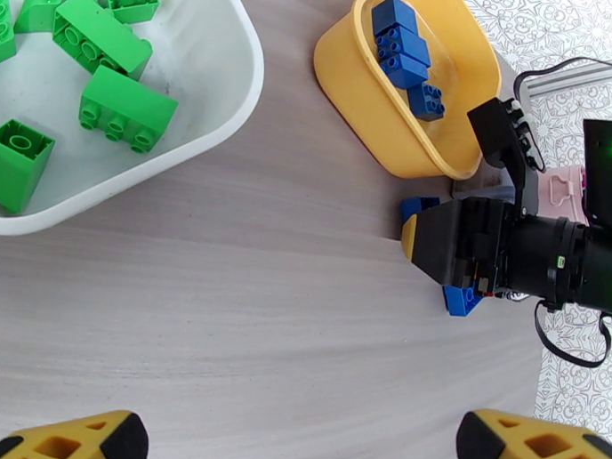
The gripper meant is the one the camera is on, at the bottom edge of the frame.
The sideways correction needed to align the end effector with the yellow tray located at [367, 106] is two inches to the right.
The camera depth at the yellow tray located at [367, 106] is nine inches.
